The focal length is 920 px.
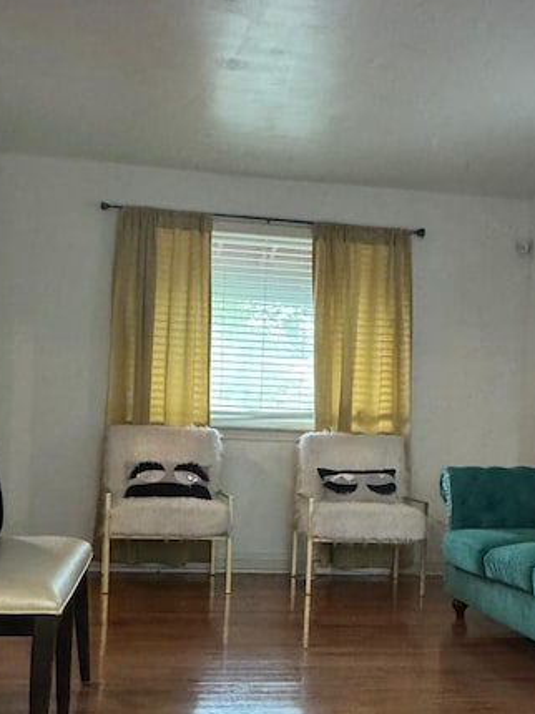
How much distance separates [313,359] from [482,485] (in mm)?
1710

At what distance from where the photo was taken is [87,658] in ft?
9.81

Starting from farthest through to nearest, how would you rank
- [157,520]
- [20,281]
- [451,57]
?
1. [20,281]
2. [157,520]
3. [451,57]

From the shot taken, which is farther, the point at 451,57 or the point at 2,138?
the point at 2,138

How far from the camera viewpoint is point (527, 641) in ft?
12.6

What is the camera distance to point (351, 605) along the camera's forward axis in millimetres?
4684

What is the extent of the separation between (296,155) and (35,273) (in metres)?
1.72

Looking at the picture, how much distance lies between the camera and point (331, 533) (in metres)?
4.82

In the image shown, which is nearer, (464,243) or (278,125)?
(278,125)

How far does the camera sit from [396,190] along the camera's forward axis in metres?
6.03

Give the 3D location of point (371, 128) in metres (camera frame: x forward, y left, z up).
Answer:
(4.88, -0.54, 1.17)

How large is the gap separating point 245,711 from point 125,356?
10.5 feet

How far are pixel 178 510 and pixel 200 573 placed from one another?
0.84 m

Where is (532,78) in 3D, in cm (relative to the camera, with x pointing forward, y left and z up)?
(408, -116, 120)

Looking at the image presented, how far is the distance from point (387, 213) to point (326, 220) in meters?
0.41

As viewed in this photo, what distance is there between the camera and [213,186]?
19.4ft

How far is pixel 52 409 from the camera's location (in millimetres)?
5710

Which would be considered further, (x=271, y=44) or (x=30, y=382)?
(x=30, y=382)

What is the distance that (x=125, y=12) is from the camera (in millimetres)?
3711

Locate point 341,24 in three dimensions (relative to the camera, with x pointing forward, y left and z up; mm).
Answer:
(3684, -292, 1268)

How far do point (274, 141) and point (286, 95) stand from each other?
0.72 m

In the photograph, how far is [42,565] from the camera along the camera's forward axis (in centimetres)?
237

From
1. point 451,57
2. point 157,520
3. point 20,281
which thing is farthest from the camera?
point 20,281
